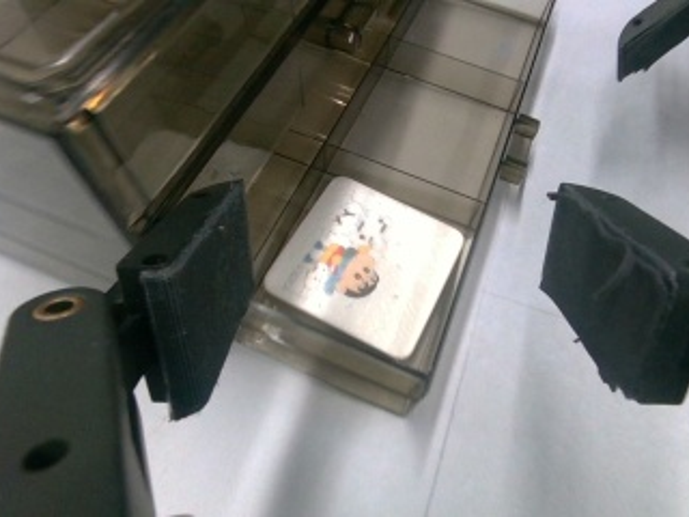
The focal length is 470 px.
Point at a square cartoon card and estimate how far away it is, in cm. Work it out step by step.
Pixel: (362, 266)
Edge pixels: (298, 230), (435, 299)
Size in pixels = √((435 - 298)² + (299 - 230)²) = 153 px
Real size ≈ 5.6 cm
Depth = focal length × real size / size in pixels = 470 × 5.6 / 153 = 17.2 cm
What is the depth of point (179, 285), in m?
0.072
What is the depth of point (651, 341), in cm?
7.5
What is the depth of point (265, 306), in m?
0.163
